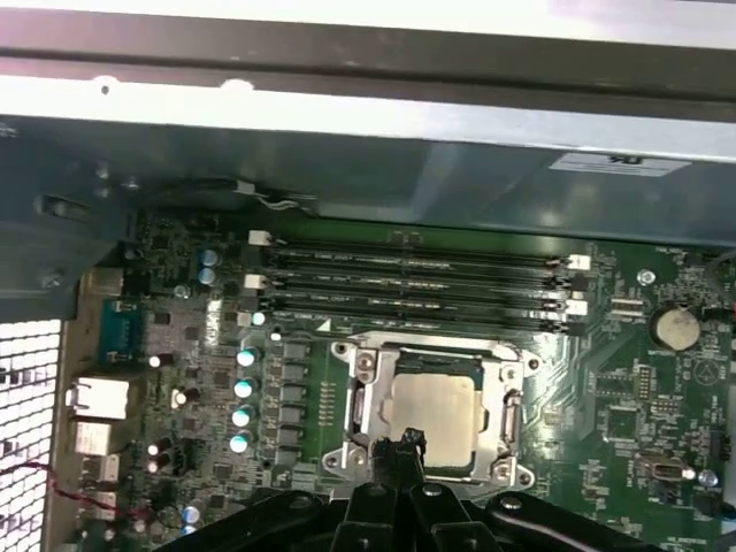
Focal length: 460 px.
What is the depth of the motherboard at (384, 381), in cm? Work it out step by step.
True span ≈ 30.6 cm
Opposite edges: (78, 381), (727, 381)
Apparent span = 727 - 78 = 649 px
Depth = focal length · true span / apparent span = 460 · 30.6 / 649 = 21.7 cm
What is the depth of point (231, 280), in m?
0.230
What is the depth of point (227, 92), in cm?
7.8
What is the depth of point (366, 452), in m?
0.218
